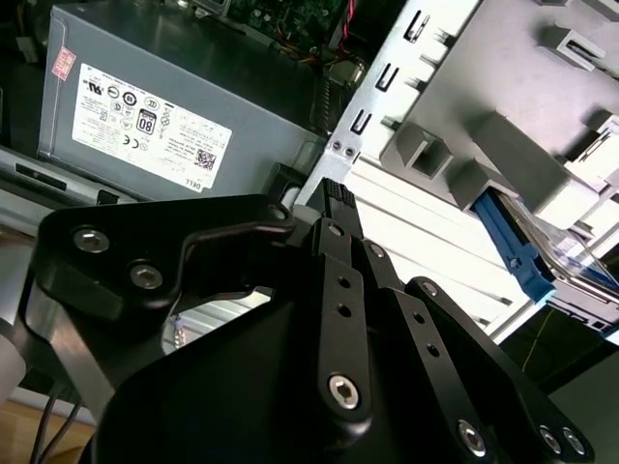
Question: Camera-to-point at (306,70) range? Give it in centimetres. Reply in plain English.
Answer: That's 30.0 cm.

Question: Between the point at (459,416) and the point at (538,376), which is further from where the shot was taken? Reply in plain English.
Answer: I'd go with the point at (538,376).

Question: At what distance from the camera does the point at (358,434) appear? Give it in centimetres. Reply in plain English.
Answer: Close to 6.0 cm.

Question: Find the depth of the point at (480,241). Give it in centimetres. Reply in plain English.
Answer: Somewhere near 41.4 cm.

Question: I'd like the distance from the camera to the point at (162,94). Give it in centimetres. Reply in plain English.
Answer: Around 18.8 cm.

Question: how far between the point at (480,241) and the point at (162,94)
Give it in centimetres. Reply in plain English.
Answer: roughly 35.2 cm

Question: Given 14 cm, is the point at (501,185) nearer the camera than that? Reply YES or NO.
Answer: NO

